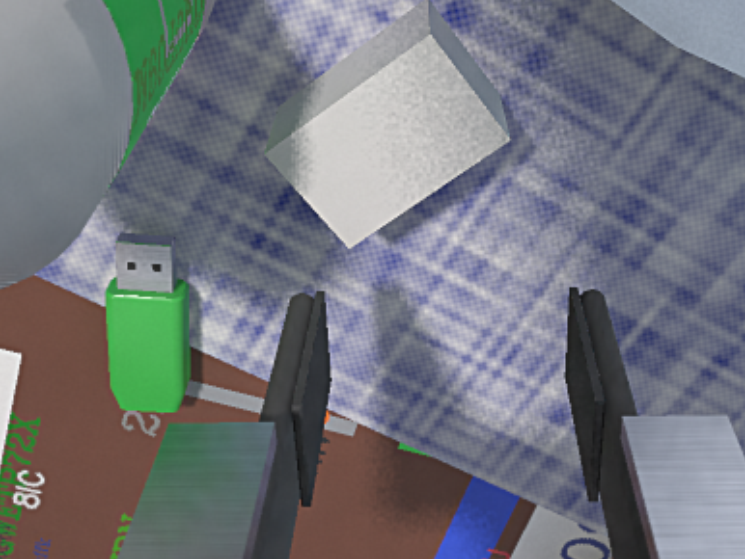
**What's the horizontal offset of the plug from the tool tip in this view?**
It's 2.6in to the left.

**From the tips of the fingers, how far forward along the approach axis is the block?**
0.7in or so.

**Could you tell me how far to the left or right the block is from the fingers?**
Close to 0.4in to the left.

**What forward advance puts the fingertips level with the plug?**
Close to 1.3in.

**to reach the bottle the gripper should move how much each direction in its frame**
Go 1.9in to the left, 2.8in up and 2.0in back.

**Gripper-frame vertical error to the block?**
Approximately 1.3in up.

